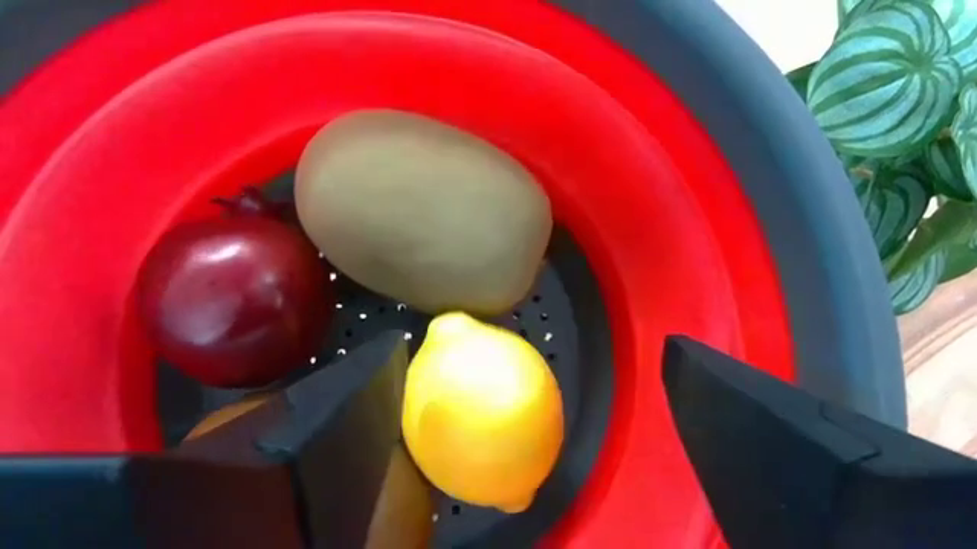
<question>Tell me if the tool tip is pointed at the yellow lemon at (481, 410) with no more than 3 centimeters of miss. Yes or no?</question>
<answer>yes</answer>
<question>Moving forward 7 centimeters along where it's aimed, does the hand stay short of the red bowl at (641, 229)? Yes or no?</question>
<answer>no</answer>
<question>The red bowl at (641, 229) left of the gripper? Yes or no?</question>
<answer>no</answer>
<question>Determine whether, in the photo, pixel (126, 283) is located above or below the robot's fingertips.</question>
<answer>above</answer>
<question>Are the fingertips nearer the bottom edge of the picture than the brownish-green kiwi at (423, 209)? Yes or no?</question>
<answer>yes</answer>
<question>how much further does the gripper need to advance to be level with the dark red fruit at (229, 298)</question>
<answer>about 1.2 centimeters</answer>
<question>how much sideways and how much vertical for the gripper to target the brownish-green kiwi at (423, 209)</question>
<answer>2.6 centimeters left, 3.1 centimeters up</answer>
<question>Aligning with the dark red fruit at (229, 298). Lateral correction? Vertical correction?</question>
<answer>7.2 centimeters left, 1.1 centimeters up</answer>
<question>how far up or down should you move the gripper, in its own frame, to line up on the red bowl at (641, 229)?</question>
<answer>2.3 centimeters up</answer>
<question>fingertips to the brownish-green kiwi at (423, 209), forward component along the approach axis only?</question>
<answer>about 2.0 centimeters</answer>
